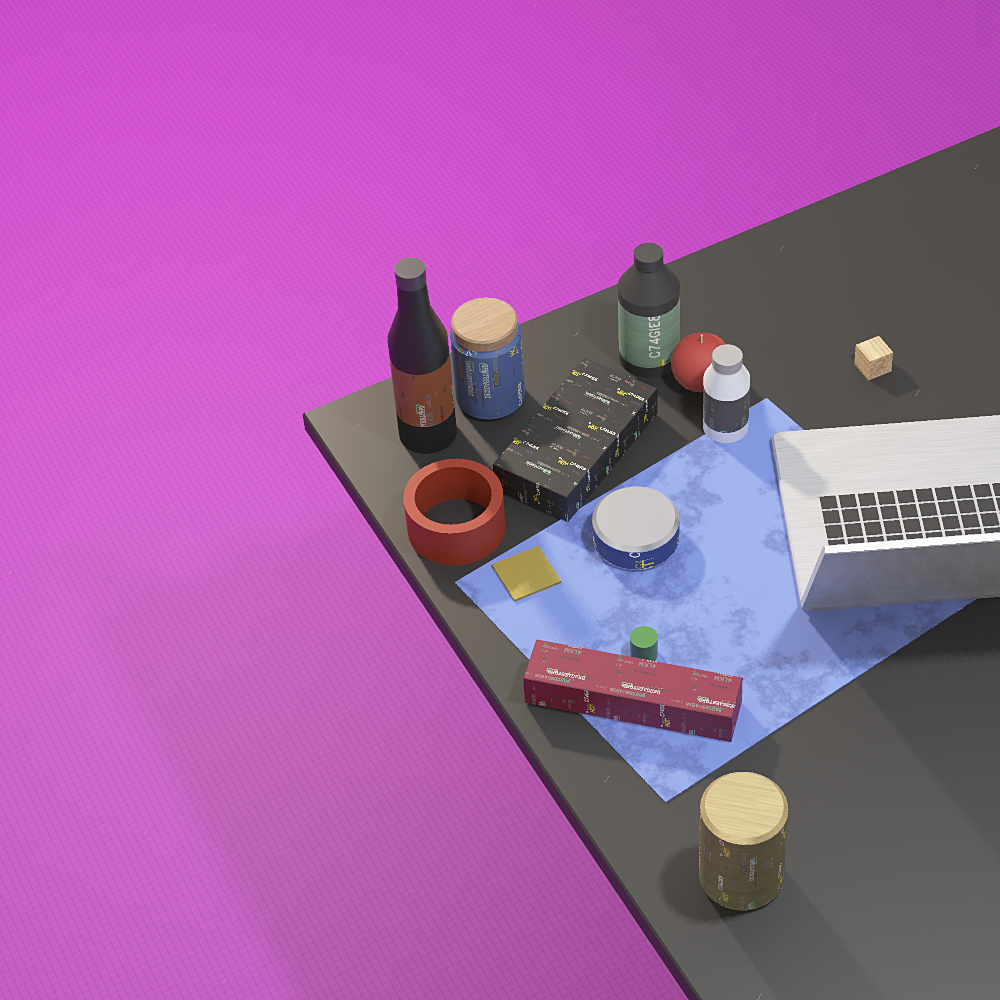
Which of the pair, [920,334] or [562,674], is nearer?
[562,674]

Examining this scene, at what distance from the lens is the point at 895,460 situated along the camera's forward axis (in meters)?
2.410

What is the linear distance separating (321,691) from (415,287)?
34.67 inches

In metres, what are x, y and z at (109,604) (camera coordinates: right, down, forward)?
(-0.514, 0.138, 3.175)

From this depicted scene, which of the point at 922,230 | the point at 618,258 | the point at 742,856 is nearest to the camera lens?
the point at 742,856

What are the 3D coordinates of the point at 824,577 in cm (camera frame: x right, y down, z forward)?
(29.3, 7.0, 218.1)

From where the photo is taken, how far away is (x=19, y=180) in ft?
12.322

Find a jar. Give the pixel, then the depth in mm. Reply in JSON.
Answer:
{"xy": [487, 358], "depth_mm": 2422}

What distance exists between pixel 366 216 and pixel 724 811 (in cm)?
181.2

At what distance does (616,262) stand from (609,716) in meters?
1.442

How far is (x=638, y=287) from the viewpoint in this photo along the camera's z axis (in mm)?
2445

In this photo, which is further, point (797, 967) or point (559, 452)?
point (559, 452)

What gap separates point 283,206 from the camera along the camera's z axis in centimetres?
368.2

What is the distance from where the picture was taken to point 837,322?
2.564 metres

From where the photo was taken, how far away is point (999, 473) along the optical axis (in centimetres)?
239.2

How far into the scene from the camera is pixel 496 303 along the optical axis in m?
2.445

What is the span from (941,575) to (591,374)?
456 millimetres

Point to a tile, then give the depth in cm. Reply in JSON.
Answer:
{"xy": [526, 573], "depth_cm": 235.0}

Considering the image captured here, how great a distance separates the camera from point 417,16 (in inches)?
156.64
